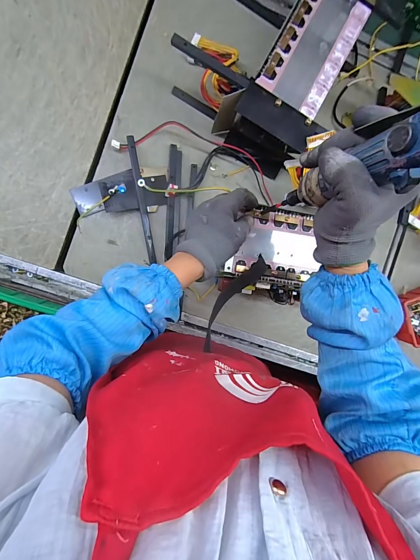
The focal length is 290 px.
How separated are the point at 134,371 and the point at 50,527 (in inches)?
5.80

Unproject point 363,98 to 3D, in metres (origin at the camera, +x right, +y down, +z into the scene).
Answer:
(0.309, -0.365, 0.586)

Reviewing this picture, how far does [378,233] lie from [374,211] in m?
0.442

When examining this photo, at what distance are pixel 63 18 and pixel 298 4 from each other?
39.8 cm

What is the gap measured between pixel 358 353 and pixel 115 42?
2.079 ft

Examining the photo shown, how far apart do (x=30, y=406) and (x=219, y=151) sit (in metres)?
0.494

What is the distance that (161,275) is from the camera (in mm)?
334

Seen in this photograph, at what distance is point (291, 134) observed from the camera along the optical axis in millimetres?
429

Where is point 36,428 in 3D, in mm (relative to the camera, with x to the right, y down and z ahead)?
(-115, 98, 192)

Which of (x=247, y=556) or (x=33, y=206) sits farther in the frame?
(x=33, y=206)

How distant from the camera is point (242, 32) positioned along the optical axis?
540 mm

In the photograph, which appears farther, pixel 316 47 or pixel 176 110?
pixel 176 110

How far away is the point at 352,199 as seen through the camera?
0.227 meters

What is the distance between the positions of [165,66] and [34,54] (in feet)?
0.741

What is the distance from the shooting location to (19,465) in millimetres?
171

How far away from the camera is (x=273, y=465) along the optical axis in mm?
185

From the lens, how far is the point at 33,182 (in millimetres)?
510

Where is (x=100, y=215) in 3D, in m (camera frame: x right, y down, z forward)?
(-0.198, -0.116, 0.524)

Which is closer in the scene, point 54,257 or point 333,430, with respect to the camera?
point 333,430

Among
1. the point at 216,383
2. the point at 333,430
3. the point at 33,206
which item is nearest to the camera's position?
the point at 216,383

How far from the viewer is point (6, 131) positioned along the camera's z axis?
1.648ft

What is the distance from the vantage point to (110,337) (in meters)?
0.302

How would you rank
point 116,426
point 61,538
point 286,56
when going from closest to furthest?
point 61,538 < point 116,426 < point 286,56
